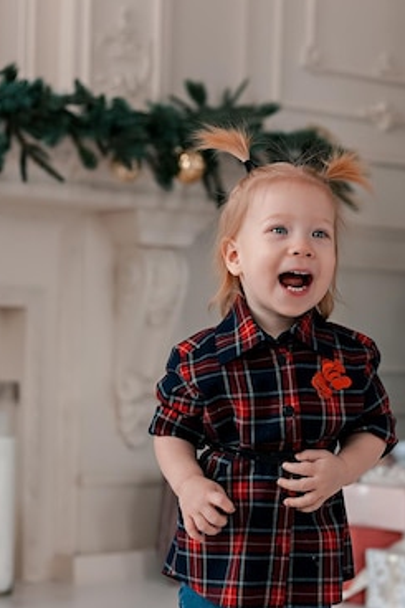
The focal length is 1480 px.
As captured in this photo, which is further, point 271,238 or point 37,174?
point 37,174

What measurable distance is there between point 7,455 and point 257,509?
1986mm

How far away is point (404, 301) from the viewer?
5.04 metres

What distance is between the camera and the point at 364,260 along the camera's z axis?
4.89 metres

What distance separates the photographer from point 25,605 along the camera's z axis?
376cm

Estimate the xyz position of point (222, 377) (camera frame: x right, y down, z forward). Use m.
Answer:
(0.03, 0.10, 1.99)

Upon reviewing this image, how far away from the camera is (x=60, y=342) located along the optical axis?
13.9 ft

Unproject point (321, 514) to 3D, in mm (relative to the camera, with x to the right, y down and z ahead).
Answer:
(162, 288, 2009)

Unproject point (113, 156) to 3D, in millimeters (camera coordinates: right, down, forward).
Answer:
(-240, -398, 4012)

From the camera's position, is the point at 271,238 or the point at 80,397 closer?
the point at 271,238

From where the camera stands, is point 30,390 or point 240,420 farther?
point 30,390

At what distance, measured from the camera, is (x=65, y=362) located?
4.23m

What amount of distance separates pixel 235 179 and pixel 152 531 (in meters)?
1.07

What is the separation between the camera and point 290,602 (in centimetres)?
196

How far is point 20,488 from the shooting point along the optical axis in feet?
13.6

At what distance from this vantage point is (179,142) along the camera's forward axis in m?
4.12

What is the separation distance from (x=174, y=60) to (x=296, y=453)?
2581 millimetres

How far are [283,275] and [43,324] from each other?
2.26 meters

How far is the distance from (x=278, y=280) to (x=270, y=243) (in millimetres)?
51

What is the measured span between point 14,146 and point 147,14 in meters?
0.68

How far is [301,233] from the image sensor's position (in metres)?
2.01
